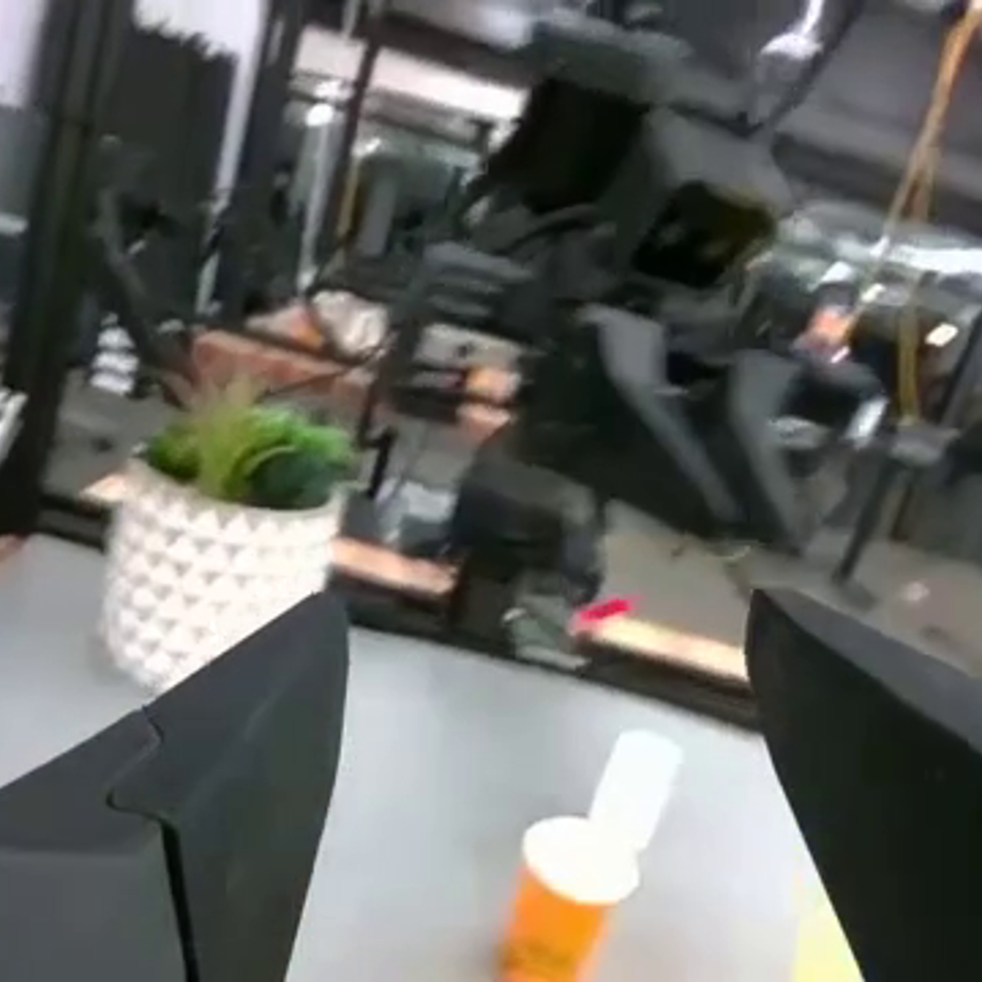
The potted green plant won't move. To reach it, does the white cap at (636, 781) go up or down in the image?
=> up
quick one: does the potted green plant move right or left to get to the white cap at (636, 781)?
=> right
Assess: does a 10 cm forward motion of the gripper leave the fingertips short of the white cap at (636, 781)?
=> Yes
